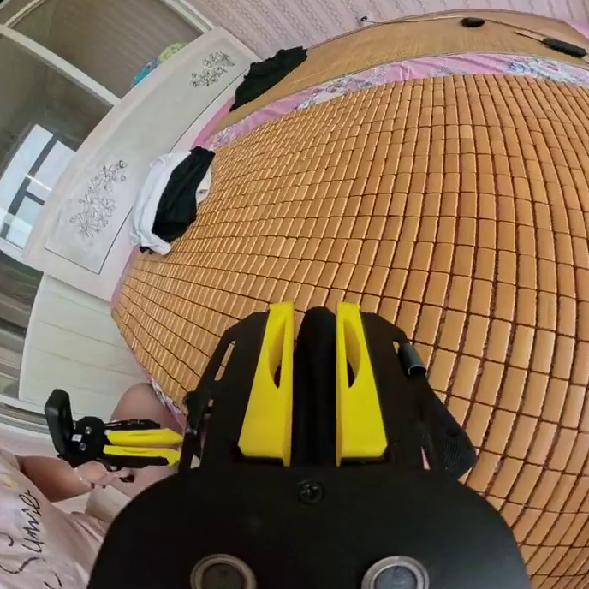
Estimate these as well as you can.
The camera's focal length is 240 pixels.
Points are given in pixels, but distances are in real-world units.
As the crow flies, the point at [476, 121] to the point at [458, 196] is 17.6cm.
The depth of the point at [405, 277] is 24.5cm.
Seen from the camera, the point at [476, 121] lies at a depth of 25.0cm.
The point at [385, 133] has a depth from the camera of 34.6cm.
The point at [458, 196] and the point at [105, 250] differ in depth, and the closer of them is the point at [458, 196].
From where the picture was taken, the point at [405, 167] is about 29.8cm away.
